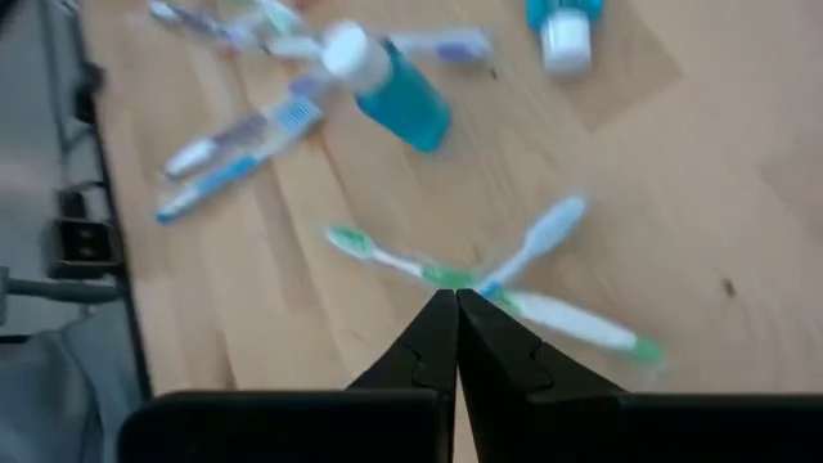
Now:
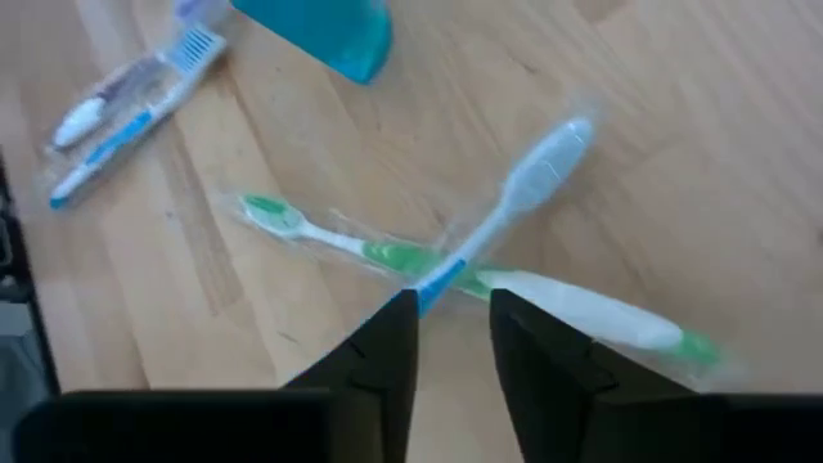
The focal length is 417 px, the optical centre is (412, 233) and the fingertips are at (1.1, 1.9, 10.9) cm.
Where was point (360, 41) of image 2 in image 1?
[429, 127]
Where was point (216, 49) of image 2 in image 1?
[314, 118]
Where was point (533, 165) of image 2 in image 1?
[545, 224]
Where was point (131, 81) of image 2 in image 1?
[241, 133]
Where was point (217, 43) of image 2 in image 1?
[316, 114]
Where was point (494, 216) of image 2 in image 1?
[519, 255]
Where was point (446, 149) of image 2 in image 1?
[485, 205]
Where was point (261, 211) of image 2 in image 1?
[346, 239]
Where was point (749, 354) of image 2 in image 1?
[683, 356]
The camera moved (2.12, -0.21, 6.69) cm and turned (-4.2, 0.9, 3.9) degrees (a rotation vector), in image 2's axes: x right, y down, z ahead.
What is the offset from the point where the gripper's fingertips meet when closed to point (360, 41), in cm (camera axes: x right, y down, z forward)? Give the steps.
Same point in image 1: (429, 127)
Lens distortion: small
Without the rotation = (429, 127) rotated by (4.2, -0.9, -3.9) degrees = (414, 93)
Disparity in x = 414 - 360 = 54 px
Pixels from centre = 414 - 412 = 2 px
Depth = (focal length * move right - pixels from centre * move ahead) / disparity = (417 * 2.12 - 2 * 6.69) / 54 = (884.04 - 13.38) / 54 = 870.66 / 54 = 16.1 cm
Right of the camera = (x - centre x) * depth / focal length = (360 - 412) * 16.1 / 417 = -2.0 cm
Down from the camera = (y - centre y) * depth / focal length = (41 - 233) * 16.1 / 417 = -7.4 cm
From the fingertips = (right, down, depth) - fingertips = (-2.0, -7.4, 16.1) - (1.1, 1.9, 10.9) = (-3.1, -9.3, 5.2) cm
Would closing now pinch that exact spot? no
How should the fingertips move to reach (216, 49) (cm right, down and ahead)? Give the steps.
Same point in image 1: (314, 118)
Lens distortion: small
Without the rotation = (314, 118) rotated by (4.2, -0.9, -3.9) degrees = (296, 91)
Disparity in x = 296 - 216 = 80 px
Pixels from centre = 296 - 412 = -116 px
Depth = (focal length * move right - pixels from centre * move ahead) / disparity = (417 * 2.12 - (-116) * 6.69) / 80 = (884.04 - (-776.04)) / 80 = 1660.08 / 80 = 20.8 cm
Right of the camera ≈ -9.9 cm
Down from the camera ≈ -9.3 cm
From the fingertips = (right, down, depth) - fingertips = (-9.9, -9.3, 20.8) - (1.1, 1.9, 10.9) = (-11.0, -11.2, 9.9) cm
Would closing now pinch that exact spot? no
